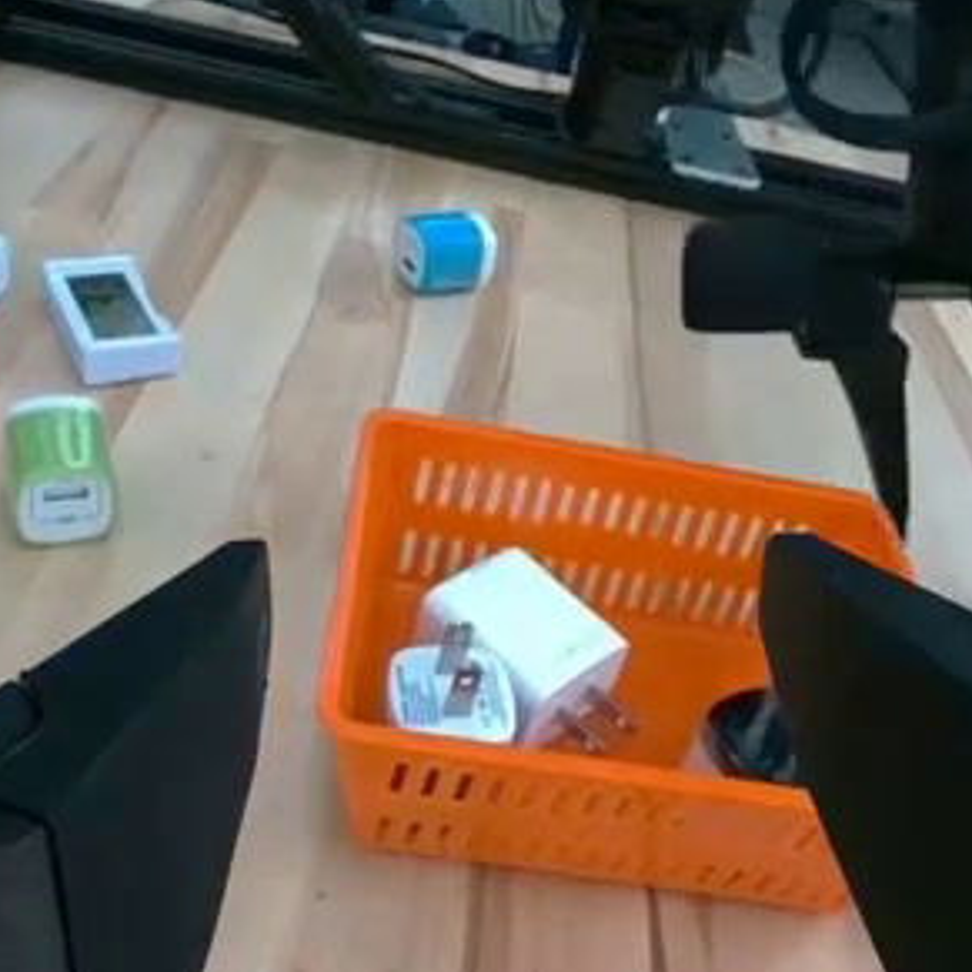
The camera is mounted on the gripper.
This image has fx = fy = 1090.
(1) If the items were listed from top to bottom as they appear in the image, would the green-and-white charger come before the white blocky plug adapter?
Solution: yes
(2) Suppose the robot spins its wrist half a turn around the camera's viewing axis. Would the green-and-white charger then appear right or left of the white blocky plug adapter?
Solution: right
(3) Where would you grab the green-and-white charger, its right or left side, to pull it out toward the nearest side edge of the image?
Solution: left
